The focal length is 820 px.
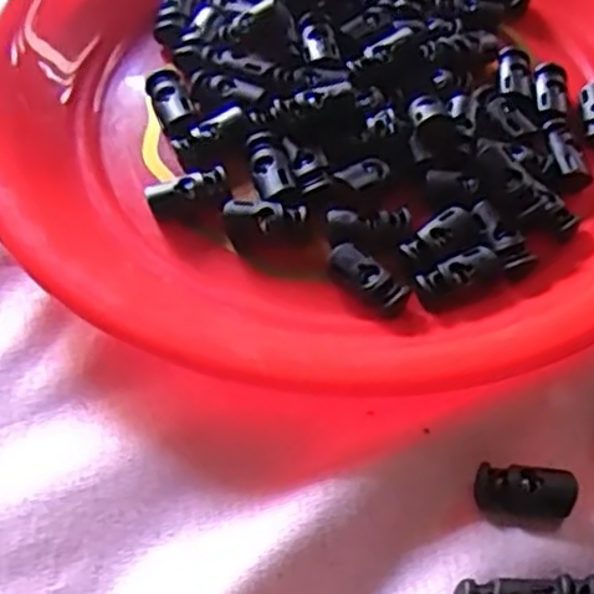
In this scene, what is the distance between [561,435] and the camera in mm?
234

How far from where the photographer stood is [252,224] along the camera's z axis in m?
0.277

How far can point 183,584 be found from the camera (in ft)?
0.700

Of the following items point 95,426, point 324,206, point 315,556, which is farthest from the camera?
point 324,206

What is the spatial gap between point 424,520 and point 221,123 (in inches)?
6.10

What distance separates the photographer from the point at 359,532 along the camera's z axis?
0.217 m

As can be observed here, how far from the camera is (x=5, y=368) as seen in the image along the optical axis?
0.843ft

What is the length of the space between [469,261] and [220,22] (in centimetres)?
14.0

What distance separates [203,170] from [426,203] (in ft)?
0.249

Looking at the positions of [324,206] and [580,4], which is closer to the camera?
[324,206]

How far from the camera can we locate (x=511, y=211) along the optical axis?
0.879ft

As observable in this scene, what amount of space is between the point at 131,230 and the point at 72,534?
10.6 cm

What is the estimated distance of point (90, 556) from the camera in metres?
0.223

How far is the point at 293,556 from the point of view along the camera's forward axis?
0.211 meters

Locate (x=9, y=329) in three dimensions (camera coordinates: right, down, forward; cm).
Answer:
(-8.8, 1.1, 26.4)

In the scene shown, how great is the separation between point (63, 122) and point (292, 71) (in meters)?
0.083

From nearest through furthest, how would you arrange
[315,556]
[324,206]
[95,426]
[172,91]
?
[315,556]
[95,426]
[324,206]
[172,91]

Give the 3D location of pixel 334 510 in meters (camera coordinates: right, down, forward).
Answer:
(0.010, 0.057, 0.217)

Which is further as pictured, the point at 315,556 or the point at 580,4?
the point at 580,4

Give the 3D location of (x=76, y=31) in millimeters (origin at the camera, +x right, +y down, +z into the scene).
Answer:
(-81, -98, 324)

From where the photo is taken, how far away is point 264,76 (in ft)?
1.006

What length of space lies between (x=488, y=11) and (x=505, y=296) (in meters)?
0.135

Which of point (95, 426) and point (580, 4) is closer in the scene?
point (95, 426)
